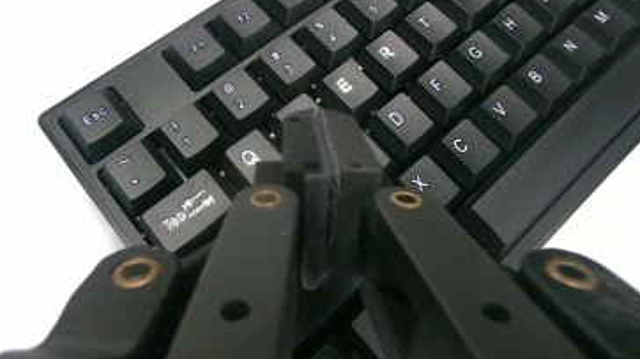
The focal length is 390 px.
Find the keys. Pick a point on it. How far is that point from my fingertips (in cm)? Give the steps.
Where the fingertips would meet: pixel (305, 161), depth ~ 10.8 cm
Keys: pixel (442, 64), depth ~ 12.3 cm
Forward = object depth - fingertip depth = 12.3 - 10.8 = 1.5 cm
Right of the fingertips ~ 4.5 cm
Down from the fingertips ~ -3.2 cm
Total distance = sqrt(forward**2 + right**2 + down**2) = sqrt(1.5**2 + 4.5**2 + (-3.2)**2) = 5.7 cm
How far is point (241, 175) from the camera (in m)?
0.108
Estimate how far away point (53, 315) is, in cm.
11.2
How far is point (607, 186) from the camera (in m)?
0.133
